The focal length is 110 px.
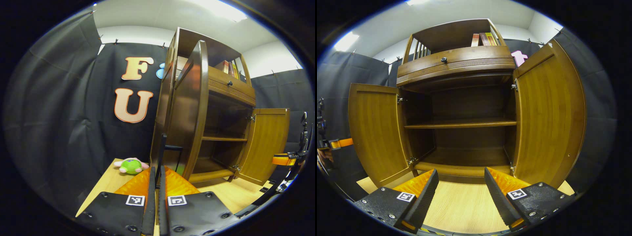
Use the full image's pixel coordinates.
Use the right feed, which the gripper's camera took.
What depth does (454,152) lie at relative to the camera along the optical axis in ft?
2.577

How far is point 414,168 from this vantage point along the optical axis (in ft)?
1.589

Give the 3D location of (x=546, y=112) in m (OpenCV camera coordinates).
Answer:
(0.175, -0.016, 0.209)

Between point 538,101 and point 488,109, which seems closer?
point 538,101

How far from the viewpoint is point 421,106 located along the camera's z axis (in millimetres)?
651

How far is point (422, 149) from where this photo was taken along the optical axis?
62.8 centimetres

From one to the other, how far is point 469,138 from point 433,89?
0.507 m

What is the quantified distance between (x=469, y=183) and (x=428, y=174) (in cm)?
48.7

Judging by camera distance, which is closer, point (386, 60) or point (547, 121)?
point (547, 121)

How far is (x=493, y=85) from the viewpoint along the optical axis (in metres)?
0.640

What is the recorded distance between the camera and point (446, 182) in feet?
1.577

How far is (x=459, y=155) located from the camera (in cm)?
71.8

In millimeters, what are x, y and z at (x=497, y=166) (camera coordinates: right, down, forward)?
(136, 301, 521)

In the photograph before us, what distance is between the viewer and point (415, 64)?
0.402 meters

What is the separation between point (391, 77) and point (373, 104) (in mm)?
1140

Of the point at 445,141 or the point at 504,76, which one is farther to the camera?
the point at 445,141

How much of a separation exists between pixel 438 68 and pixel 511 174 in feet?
2.089

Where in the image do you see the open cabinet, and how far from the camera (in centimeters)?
(462,105), 80.7 centimeters
